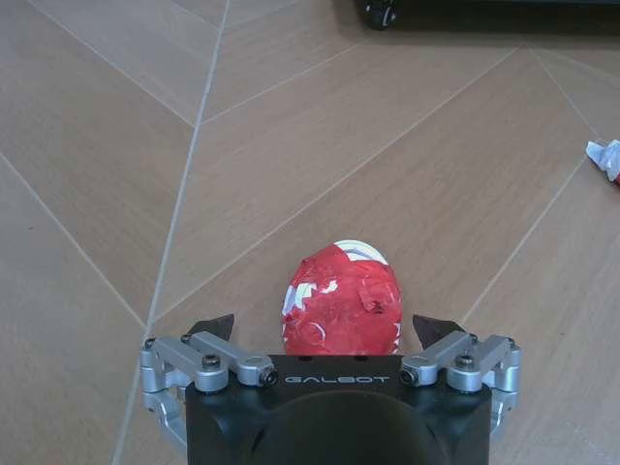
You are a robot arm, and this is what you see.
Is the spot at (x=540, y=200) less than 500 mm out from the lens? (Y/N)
Y
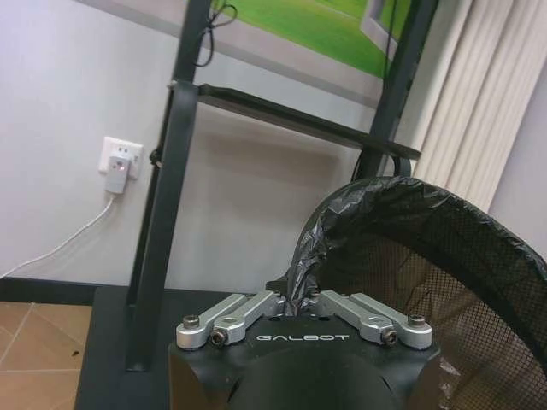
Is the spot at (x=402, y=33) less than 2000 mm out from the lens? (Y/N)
Y
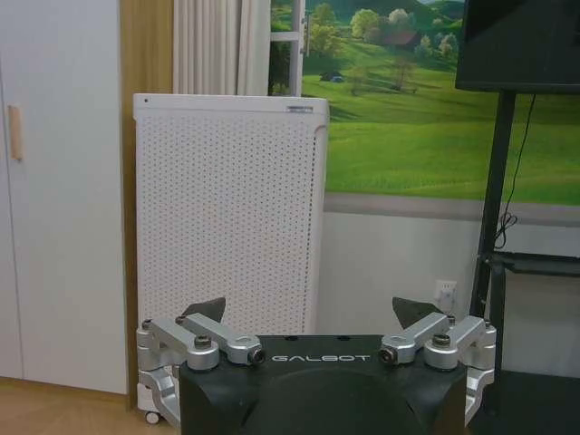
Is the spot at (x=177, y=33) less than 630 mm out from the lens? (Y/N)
N
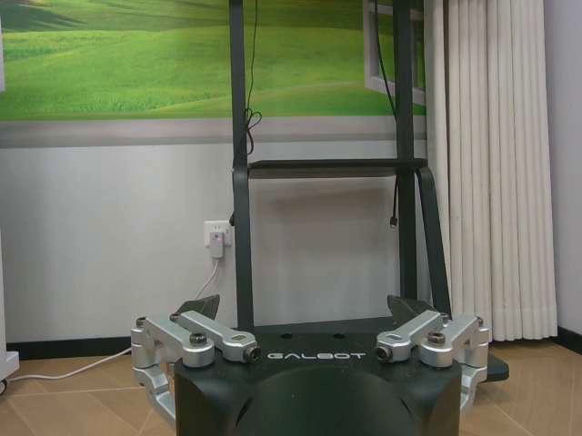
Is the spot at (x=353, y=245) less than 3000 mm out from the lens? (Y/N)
Y
